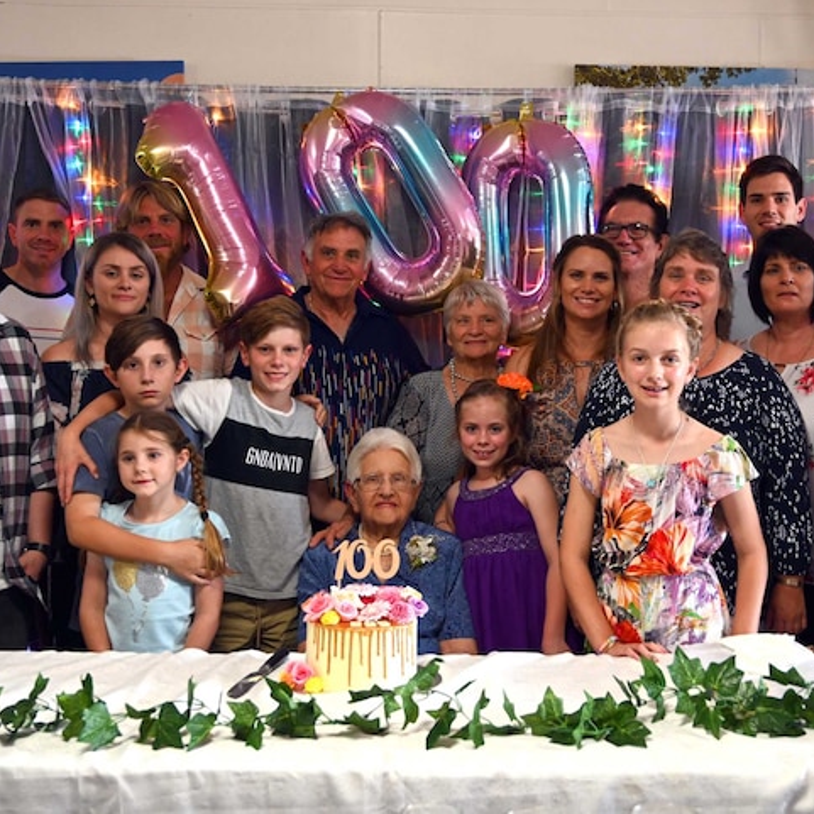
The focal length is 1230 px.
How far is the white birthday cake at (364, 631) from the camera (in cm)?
215.8
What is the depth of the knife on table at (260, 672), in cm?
221.5
